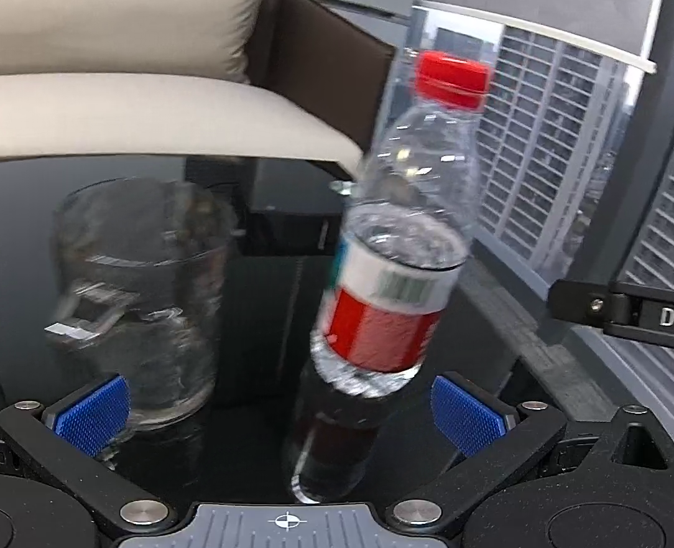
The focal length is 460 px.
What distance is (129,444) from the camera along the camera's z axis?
19.4 cm

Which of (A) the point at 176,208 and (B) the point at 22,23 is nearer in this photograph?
(A) the point at 176,208

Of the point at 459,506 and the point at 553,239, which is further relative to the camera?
the point at 553,239

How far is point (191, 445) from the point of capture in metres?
0.20

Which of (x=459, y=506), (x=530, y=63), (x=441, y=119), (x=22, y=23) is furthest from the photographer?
(x=530, y=63)

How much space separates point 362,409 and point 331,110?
0.72 metres

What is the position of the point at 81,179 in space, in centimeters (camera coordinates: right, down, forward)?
(-25.0, -9.2, 40.3)

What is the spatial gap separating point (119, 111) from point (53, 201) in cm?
42.6

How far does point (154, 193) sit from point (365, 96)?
0.59m

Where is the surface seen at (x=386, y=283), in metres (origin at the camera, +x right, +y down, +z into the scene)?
(0.022, 0.004, 0.212)

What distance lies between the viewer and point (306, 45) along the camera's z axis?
951mm

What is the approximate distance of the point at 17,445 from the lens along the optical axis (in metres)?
0.07

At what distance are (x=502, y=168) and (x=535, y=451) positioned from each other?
4.824 ft

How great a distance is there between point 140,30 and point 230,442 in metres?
1.11

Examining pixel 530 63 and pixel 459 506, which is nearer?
pixel 459 506

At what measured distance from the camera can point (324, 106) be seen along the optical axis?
87.6 centimetres

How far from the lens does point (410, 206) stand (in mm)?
201

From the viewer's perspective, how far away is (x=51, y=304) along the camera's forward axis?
0.25 m

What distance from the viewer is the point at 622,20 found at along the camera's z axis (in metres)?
0.92

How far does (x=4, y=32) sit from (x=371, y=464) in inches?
48.81

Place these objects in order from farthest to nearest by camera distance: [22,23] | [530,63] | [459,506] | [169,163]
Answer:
[530,63] → [22,23] → [169,163] → [459,506]

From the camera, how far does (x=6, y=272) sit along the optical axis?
0.26 meters

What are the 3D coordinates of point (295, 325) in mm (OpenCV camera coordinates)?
(-27, 33, 300)
